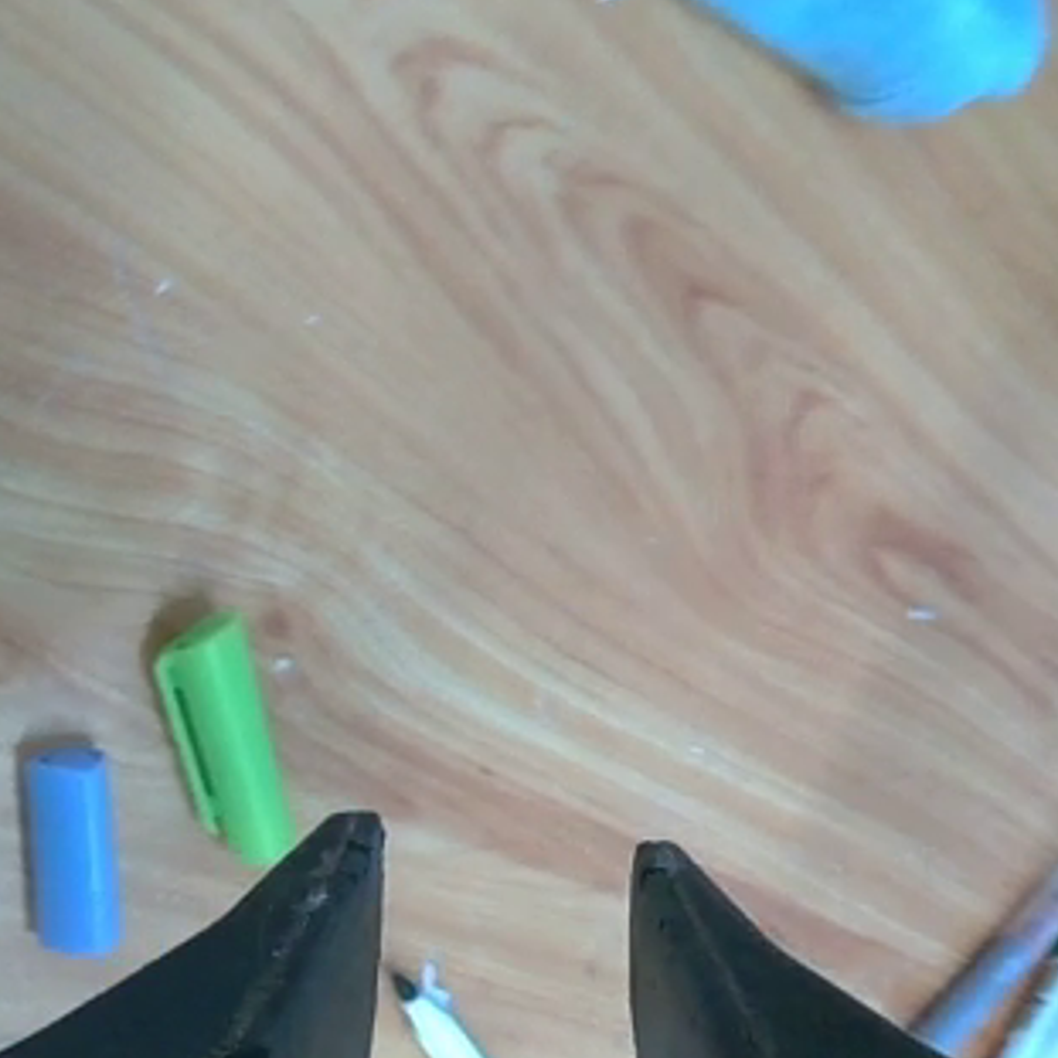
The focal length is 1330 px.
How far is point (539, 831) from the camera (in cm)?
26.8
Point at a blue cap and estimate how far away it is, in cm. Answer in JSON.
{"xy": [66, 780], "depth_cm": 19.7}
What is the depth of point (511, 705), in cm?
25.8
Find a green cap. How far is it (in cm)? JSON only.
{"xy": [202, 671], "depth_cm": 20.7}
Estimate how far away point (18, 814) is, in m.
0.202
